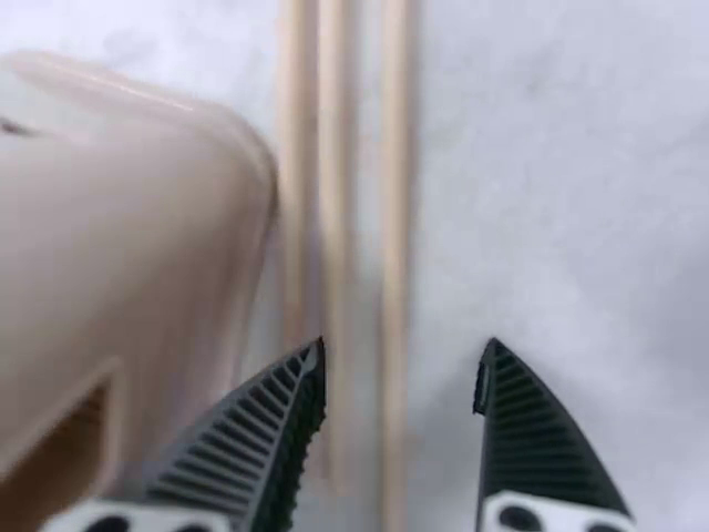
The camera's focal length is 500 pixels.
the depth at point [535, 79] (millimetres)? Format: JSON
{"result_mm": 101}
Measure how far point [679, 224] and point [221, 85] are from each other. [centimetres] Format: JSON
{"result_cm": 10.4}
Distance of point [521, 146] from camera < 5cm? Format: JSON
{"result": false}
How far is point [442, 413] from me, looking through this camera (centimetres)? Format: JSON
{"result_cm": 13.4}
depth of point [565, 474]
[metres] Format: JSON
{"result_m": 0.086}
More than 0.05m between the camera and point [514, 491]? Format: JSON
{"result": true}
